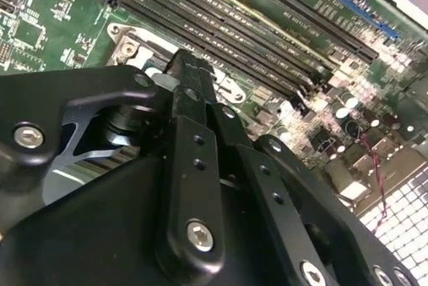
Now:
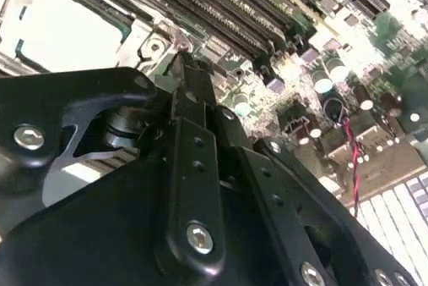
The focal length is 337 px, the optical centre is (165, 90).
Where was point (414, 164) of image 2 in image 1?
[417, 162]
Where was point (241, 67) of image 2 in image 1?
[280, 106]
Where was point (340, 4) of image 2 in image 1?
[345, 56]
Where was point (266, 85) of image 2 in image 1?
[303, 117]
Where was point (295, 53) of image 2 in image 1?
[320, 92]
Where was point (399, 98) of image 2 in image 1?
[396, 116]
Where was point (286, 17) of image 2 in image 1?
[310, 68]
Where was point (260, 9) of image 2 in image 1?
[292, 65]
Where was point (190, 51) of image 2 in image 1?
[243, 99]
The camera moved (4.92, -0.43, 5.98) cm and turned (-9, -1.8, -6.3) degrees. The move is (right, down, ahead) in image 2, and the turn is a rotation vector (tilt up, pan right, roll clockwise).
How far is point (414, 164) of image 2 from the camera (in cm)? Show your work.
Match in image 1: (417, 162)
Lens distortion: too large to triangulate
Estimated depth ≈ 15.7 cm
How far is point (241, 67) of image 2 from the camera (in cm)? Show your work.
Match in image 1: (280, 106)
Lens distortion: small
Without the rotation = (280, 106) rotated by (9, 1.8, 6.3) degrees = (293, 66)
Parallax in x = 293 − 241 = 52 px
Pixels from centre = 293 − 165 = 128 px
Depth = (focal length × move right − pixels from centre × move ahead) ÷ parallax = (337 × 4.92 − 128 × 5.98) ÷ 52 = (1658.04 − 765.44) ÷ 52 = 892.6 ÷ 52 = 17.2 cm
